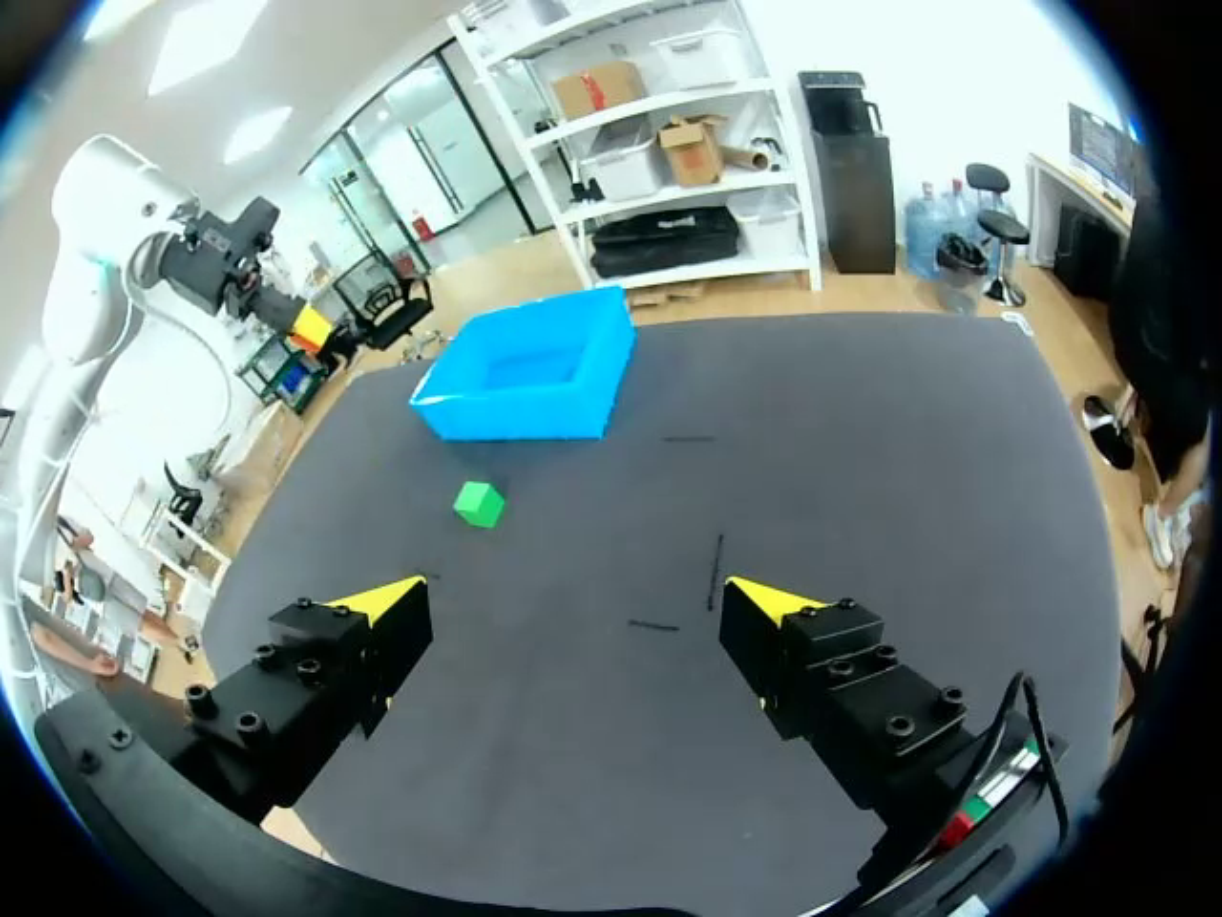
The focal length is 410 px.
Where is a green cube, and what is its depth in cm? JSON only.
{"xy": [482, 503], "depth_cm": 35.4}
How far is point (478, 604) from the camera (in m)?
0.315
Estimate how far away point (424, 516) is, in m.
0.414
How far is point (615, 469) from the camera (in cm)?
35.8
